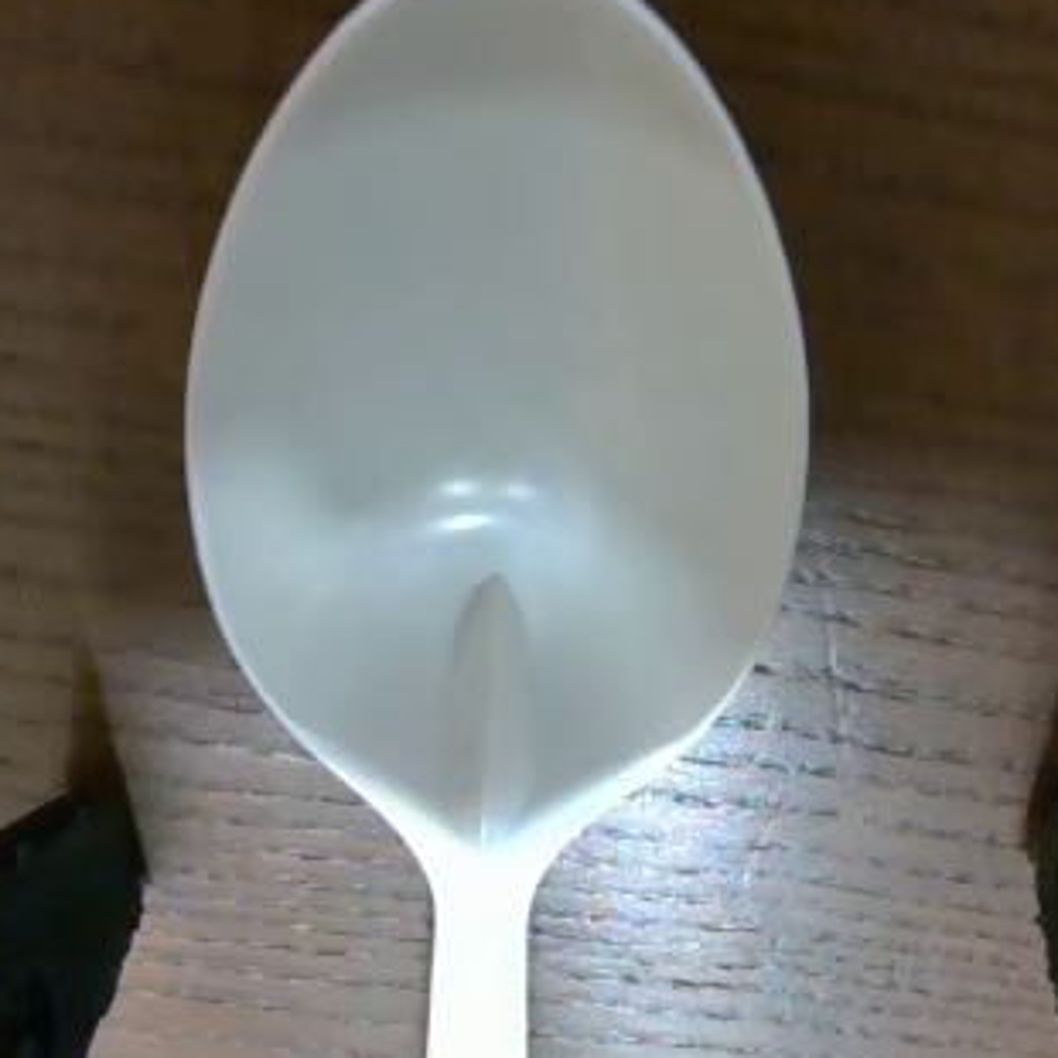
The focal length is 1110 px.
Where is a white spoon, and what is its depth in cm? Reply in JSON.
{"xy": [499, 394], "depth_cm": 7.1}
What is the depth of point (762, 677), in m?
0.09
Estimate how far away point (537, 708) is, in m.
0.08
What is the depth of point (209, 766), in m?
0.09
